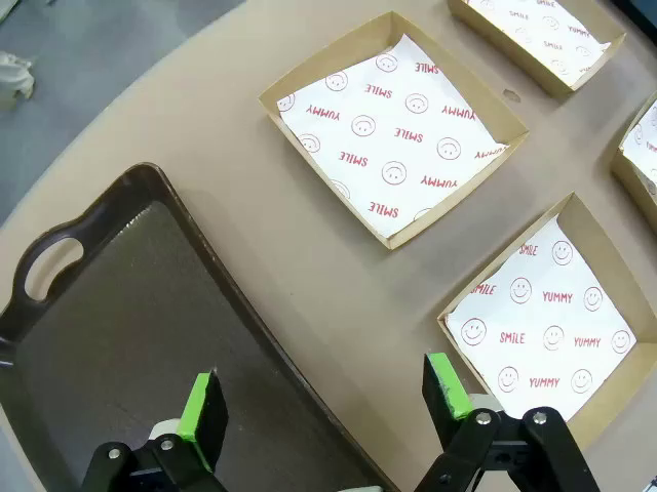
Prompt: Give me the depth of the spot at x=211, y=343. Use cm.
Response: Around 24.5 cm

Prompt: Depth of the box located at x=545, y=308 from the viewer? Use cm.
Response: Around 22.7 cm

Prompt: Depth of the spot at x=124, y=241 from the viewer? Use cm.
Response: Around 26.7 cm

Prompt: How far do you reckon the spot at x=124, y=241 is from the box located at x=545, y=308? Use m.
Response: Around 0.320 m

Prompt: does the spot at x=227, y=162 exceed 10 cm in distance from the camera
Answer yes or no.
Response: Yes

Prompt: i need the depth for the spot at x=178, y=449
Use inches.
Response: Around 3.3 in

